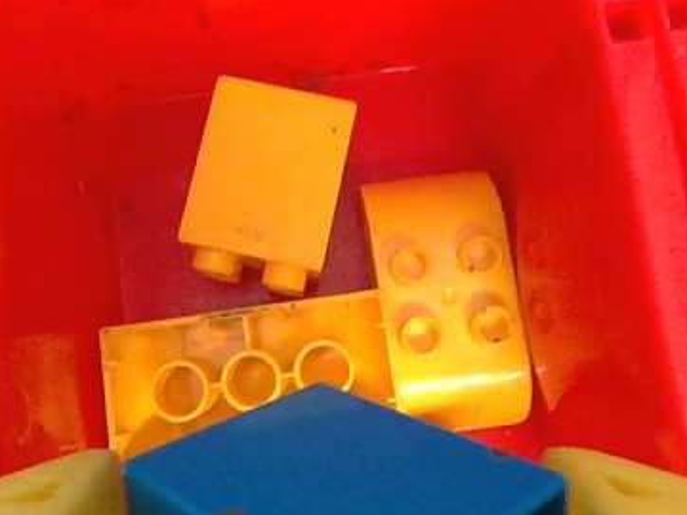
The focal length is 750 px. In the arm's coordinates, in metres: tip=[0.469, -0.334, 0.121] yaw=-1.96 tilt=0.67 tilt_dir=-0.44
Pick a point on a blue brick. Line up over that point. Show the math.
Blue brick: pixel (338, 510)
Spot straight below the gripper: (332, 489)
Gap right in the picture: about 0.000 m
Gap up in the picture: about 0.001 m
Picture right, in the arm's axes = (cos(yaw), sin(yaw)) = (cos(-1.96), sin(-1.96)) = (-0.379, -0.925)
Picture up, in the arm's axes = (-sin(yaw), cos(yaw)) = (0.925, -0.379)
Move = gap right * picture right + gap up * picture up = 0.000 * (-0.379, -0.925) + 0.001 * (0.925, -0.379) = (0.001, 0.000) m
New position = tip + move = (0.469, -0.334) + (0.001, 0.000) = (0.470, -0.334) m
Length of the move = sqrt(0.001^2 + 0.000^2) = 0.001 m
Lined up already (within 0.02 m)? 0.001 < 0.02, so yes
